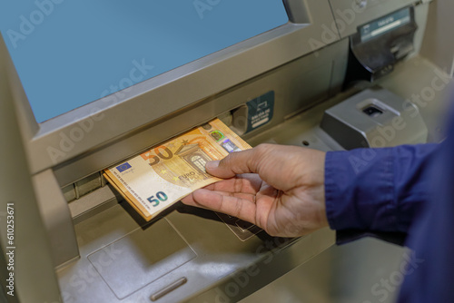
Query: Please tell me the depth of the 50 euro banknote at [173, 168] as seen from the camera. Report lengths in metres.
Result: 0.791 m
